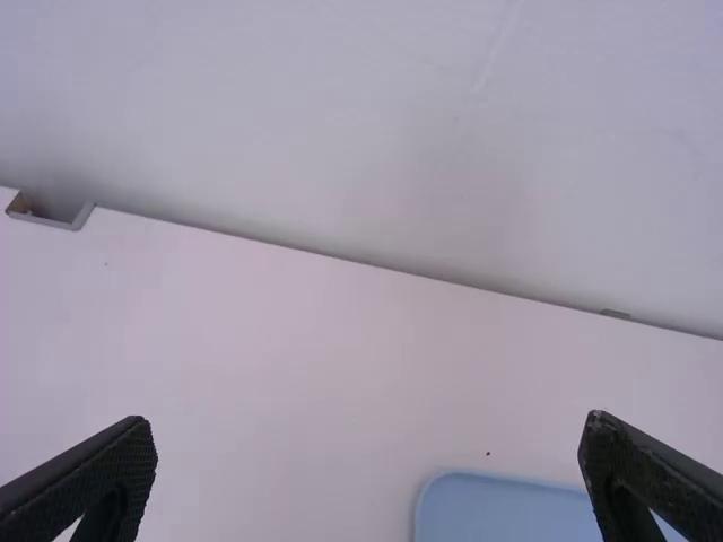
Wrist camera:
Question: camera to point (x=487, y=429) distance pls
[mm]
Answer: 369 millimeters

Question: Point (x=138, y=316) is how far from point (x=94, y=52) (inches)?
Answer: 7.7 inches

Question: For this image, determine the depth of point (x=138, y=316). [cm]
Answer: 35.8 centimeters

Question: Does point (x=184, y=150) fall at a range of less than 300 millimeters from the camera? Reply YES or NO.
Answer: NO

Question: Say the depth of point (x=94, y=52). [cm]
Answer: 30.7 centimeters

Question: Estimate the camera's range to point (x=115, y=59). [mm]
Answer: 309 millimeters

